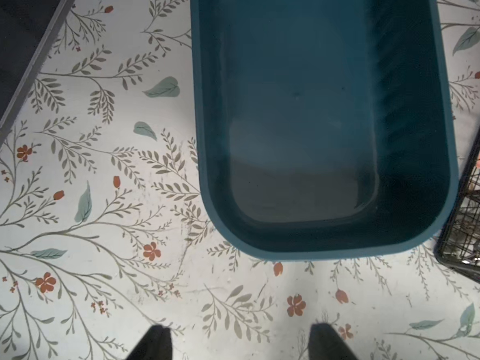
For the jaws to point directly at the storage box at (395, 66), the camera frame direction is up.
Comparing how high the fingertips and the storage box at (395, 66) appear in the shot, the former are lower.
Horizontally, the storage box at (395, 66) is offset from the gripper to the right.
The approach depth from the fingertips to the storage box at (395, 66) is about 17.2 cm.
